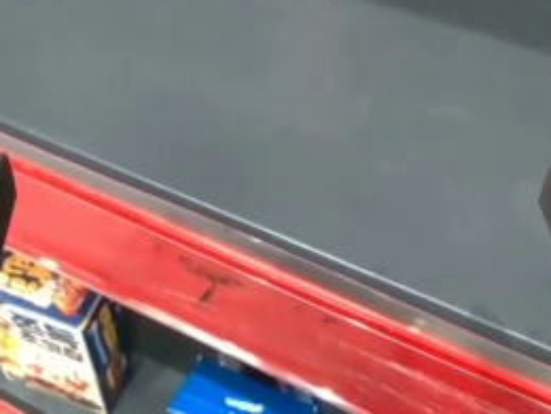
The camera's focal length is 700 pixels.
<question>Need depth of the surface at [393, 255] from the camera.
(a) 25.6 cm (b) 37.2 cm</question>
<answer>(a)</answer>
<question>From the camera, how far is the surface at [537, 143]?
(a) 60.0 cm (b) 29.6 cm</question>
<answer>(b)</answer>
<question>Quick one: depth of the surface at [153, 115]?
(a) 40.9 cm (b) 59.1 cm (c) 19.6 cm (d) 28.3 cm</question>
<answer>(d)</answer>
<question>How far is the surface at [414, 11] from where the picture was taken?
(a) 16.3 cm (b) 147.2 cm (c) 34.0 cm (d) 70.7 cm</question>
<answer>(c)</answer>
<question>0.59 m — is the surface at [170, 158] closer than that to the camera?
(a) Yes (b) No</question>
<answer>(a)</answer>
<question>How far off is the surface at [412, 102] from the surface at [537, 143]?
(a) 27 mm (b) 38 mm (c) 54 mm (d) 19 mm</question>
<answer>(c)</answer>
